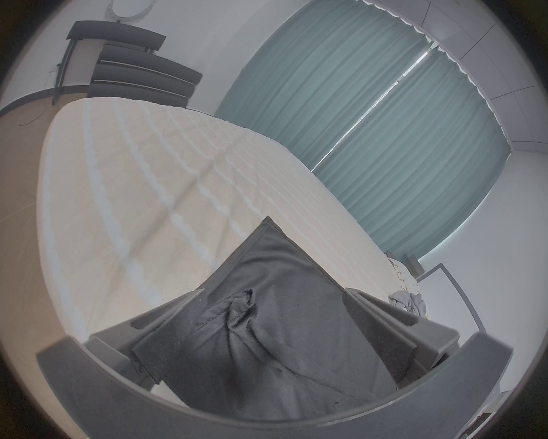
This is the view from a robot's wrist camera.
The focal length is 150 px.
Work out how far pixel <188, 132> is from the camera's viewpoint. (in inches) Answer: 13.1 in
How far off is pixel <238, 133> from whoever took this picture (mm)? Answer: 596 mm
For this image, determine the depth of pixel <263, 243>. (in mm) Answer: 245 mm
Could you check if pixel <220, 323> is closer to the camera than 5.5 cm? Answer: no
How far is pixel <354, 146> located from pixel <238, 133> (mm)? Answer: 1295 mm
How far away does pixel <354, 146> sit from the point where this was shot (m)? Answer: 1.330 m
